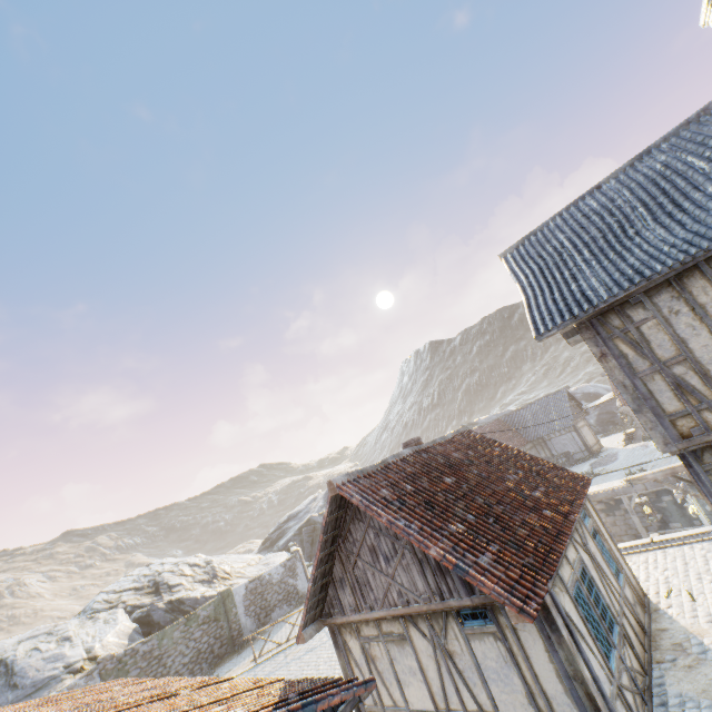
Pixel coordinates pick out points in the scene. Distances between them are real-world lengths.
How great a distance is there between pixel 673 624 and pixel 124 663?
74.8ft

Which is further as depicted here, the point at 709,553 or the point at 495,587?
the point at 709,553

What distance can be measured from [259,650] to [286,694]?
58.6 ft

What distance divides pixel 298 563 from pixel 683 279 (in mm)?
27841

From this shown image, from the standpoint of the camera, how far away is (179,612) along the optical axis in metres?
22.4

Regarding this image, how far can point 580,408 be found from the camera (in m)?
33.6

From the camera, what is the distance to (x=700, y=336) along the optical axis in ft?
21.2

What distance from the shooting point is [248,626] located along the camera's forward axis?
2203 centimetres

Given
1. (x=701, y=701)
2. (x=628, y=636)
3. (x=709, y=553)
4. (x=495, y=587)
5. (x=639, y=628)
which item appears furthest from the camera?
(x=709, y=553)

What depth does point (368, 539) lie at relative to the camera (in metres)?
8.14

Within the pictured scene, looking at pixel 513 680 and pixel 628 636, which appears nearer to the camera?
pixel 513 680

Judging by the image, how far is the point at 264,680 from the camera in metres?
6.88

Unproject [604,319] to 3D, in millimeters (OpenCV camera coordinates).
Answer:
(5129, -746, 7344)

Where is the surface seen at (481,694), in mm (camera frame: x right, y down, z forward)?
(2385, 6457, 6785)

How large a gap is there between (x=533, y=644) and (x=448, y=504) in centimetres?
268

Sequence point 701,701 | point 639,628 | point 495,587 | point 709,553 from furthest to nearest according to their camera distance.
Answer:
point 709,553 > point 639,628 > point 701,701 > point 495,587

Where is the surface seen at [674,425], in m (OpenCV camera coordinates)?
(5.99, 1.31, 6.69)

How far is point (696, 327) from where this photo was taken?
650 cm

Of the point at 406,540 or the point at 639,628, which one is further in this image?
the point at 639,628

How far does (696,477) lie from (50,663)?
1071 inches

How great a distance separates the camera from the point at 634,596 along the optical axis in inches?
356

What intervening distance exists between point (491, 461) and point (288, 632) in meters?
17.0

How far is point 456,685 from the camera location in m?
7.07
